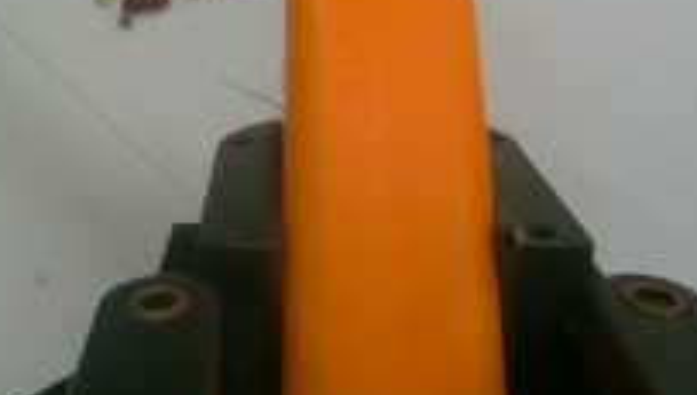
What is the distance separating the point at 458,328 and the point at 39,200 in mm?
177

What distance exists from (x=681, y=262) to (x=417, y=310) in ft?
0.58

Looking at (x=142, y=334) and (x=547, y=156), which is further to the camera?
(x=547, y=156)

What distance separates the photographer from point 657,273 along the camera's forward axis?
0.743 feet

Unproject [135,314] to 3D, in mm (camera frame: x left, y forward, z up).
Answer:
(20, 70, -11)

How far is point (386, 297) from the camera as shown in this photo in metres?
0.08

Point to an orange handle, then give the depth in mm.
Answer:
[393, 156], 83 mm

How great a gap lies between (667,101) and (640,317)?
202 millimetres

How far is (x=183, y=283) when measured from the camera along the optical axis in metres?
0.07

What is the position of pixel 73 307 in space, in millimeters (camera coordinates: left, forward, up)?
(77, 207, -31)

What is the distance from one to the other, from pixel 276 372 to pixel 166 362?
0.063 ft

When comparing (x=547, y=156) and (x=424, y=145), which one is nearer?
(x=424, y=145)

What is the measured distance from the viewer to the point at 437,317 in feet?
0.26

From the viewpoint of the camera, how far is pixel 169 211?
0.22m

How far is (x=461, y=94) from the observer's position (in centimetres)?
8.6

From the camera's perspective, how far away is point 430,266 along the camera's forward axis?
79 mm

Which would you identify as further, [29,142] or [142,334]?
[29,142]

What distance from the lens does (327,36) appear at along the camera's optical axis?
0.285 ft
